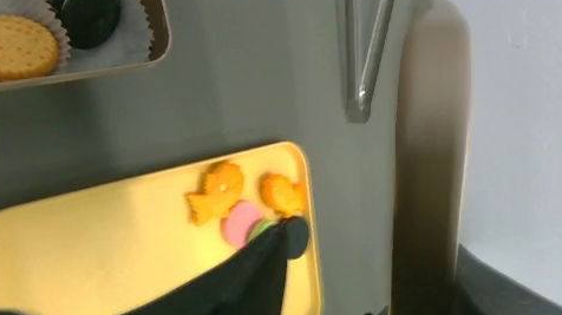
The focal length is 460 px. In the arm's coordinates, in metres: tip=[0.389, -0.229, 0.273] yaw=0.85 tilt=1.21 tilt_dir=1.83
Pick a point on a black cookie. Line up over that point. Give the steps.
Black cookie: at (87, 5)
Spot straight below the gripper: (37, 208)
Gap right in the picture ~ 0.014 m
Gap up in the picture ~ 0.128 m
Picture right, in the arm's axes = (cos(yaw), sin(yaw)) = (cos(0.85), sin(0.85)) = (0.660, 0.751)
Picture up, in the arm's axes = (-sin(yaw), cos(yaw)) = (-0.751, 0.660)
Move = gap right * picture right + gap up * picture up = 0.014 * (0.660, 0.751) + 0.128 * (-0.751, 0.660) = (-0.087, 0.095) m
Target = tip + move = (0.389, -0.229) + (-0.087, 0.095) = (0.302, -0.134) m
Distance to move = sqrt((-0.087)**2 + 0.095**2) = 0.129 m
Already lined up (within 0.02 m)? 0.129 >= 0.02, so no
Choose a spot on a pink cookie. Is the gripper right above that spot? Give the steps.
Pink cookie: at (237, 225)
Spot straight below the gripper: (37, 208)
Gap right in the picture ~ 0.166 m
Gap up in the picture ~ -0.024 m
Picture right, in the arm's axes = (cos(yaw), sin(yaw)) = (cos(0.85), sin(0.85)) = (0.660, 0.751)
Picture up, in the arm's axes = (-sin(yaw), cos(yaw)) = (-0.751, 0.660)
Move = gap right * picture right + gap up * picture up = 0.166 * (0.660, 0.751) + (-0.024) * (-0.751, 0.660) = (0.128, 0.109) m
Target = tip + move = (0.389, -0.229) + (0.128, 0.109) = (0.517, -0.120) m
Distance to move = sqrt(0.128**2 + 0.109**2) = 0.168 m
Lined up (within 0.02 m)? 0.168 >= 0.02, so no
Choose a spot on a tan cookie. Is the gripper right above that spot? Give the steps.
Tan cookie: at (8, 48)
Spot straight below the gripper: (37, 208)
Gap right in the picture ~ -0.027 m
Gap up in the picture ~ 0.092 m
Picture right, in the arm's axes = (cos(yaw), sin(yaw)) = (cos(0.85), sin(0.85)) = (0.660, 0.751)
Picture up, in the arm's axes = (-sin(yaw), cos(yaw)) = (-0.751, 0.660)
Move = gap right * picture right + gap up * picture up = -0.027 * (0.660, 0.751) + 0.092 * (-0.751, 0.660) = (-0.087, 0.040) m
Target = tip + move = (0.389, -0.229) + (-0.087, 0.040) = (0.302, -0.189) m
Distance to move = sqrt((-0.087)**2 + 0.040**2) = 0.096 m
Lined up (within 0.02 m)? 0.096 >= 0.02, so no
